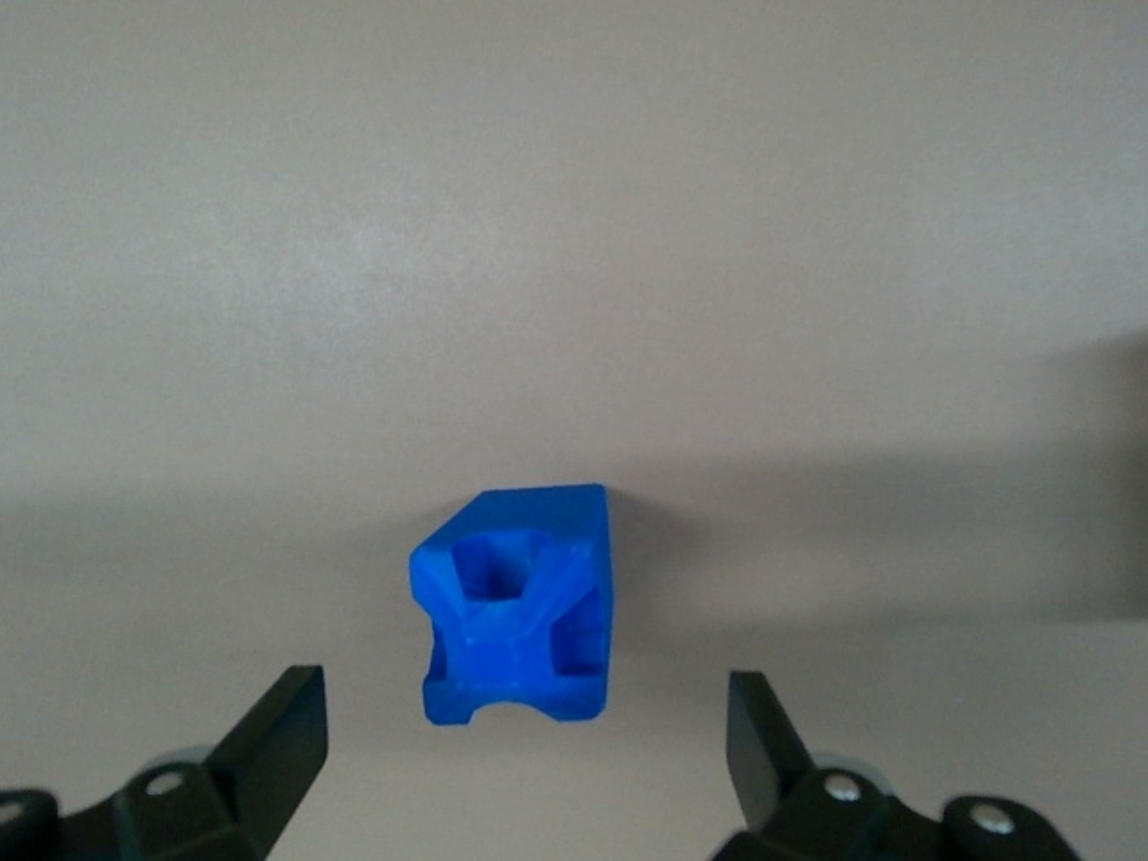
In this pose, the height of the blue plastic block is 9.1 centimeters.
